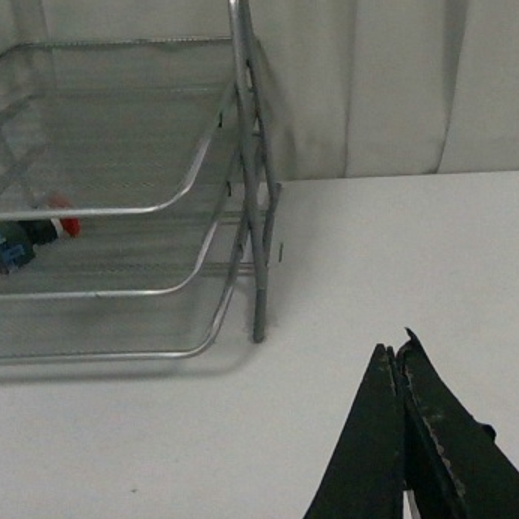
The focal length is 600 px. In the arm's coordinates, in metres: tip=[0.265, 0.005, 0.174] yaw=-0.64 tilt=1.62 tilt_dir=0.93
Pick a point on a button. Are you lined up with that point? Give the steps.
Button: pixel (9, 243)
Spot straight below the gripper: below the image
Offset right in the image ~ -0.241 m
Offset up in the image ~ 0.299 m
Image right, in the arm's axes = (cos(yaw), sin(yaw)) = (cos(-0.64), sin(-0.64)) = (0.802, -0.597)
Image up, in the arm's axes = (-sin(yaw), cos(yaw)) = (0.597, 0.802)
Move = offset right * image right + offset up * image up = -0.241 * (0.802, -0.597) + 0.299 * (0.597, 0.802) = (-0.015, 0.384) m
Target = tip + move = (0.265, 0.005) + (-0.015, 0.384) = (0.250, 0.389) m
Distance to move = sqrt((-0.015)**2 + 0.384**2) = 0.384 m
Lined up (within 0.02 m)? 0.384 >= 0.02, so no
